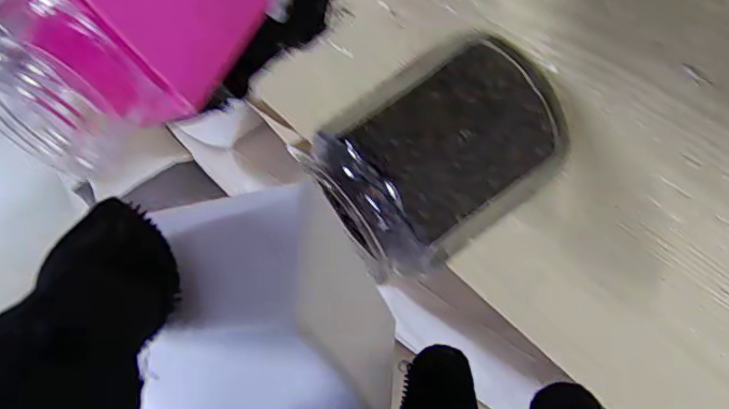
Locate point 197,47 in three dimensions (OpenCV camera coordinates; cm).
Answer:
(-5.4, -4.9, 19.1)

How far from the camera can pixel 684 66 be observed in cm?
29.6

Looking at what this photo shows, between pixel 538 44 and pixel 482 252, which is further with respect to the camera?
pixel 482 252

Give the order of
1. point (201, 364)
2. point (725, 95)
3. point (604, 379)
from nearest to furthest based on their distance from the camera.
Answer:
point (201, 364)
point (725, 95)
point (604, 379)

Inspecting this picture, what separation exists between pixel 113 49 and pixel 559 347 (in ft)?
1.656

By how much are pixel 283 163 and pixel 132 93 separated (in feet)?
2.507

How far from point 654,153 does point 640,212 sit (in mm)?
46

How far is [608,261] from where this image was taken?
0.424 m

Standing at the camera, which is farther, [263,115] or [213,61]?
[263,115]

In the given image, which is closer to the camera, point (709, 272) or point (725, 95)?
point (725, 95)

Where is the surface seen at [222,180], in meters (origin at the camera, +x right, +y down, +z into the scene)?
(-0.233, -0.038, 0.948)

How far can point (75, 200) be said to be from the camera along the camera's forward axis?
985 millimetres

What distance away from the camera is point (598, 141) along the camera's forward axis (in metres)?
0.363

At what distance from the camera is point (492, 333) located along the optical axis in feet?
2.225

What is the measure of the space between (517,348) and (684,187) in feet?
1.203

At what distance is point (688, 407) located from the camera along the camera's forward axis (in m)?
0.446

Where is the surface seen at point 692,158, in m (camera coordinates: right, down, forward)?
(0.164, -0.021, 0.319)

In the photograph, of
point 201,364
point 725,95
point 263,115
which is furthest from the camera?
point 263,115

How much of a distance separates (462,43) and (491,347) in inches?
15.46

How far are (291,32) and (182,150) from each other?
817 millimetres

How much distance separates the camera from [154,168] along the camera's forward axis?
99.4 cm

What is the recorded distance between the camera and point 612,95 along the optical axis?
33.6 cm

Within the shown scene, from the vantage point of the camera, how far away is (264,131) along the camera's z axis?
3.304 feet
